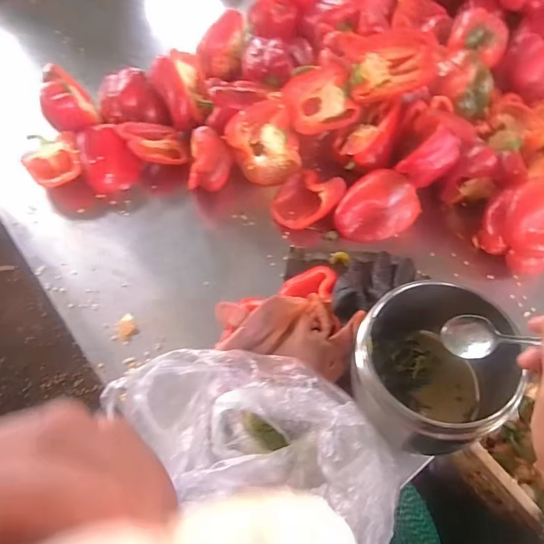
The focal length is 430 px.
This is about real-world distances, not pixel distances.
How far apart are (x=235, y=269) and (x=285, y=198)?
0.130 m

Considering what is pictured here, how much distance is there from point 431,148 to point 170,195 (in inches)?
14.91

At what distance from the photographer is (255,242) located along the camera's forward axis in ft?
1.993

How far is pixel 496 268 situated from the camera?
57.2cm

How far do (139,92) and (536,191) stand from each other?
59.4cm

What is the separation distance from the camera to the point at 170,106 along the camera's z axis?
69.2 cm

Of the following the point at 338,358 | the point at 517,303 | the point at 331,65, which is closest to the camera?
the point at 338,358

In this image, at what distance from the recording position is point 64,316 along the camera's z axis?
21.88 inches

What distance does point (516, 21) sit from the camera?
816 mm

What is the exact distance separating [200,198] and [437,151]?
0.338 meters

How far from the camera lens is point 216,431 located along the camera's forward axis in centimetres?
39.1

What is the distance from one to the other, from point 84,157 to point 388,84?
0.442 metres

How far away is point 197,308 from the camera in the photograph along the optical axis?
1.824 ft

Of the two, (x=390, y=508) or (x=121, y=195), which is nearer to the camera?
(x=390, y=508)

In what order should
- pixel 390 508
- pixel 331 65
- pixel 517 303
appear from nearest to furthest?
pixel 390 508 < pixel 517 303 < pixel 331 65

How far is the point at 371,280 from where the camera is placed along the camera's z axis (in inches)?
20.74

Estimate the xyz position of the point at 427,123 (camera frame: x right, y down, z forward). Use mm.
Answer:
(224, -207, 612)

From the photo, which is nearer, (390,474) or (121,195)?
(390,474)

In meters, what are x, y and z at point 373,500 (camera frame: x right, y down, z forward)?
(0.082, 0.184, 0.322)

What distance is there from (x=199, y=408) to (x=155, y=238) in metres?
0.280

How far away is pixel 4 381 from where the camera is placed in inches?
36.58

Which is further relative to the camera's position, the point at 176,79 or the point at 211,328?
the point at 176,79

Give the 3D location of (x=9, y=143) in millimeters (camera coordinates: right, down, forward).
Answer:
(-414, -199, 757)
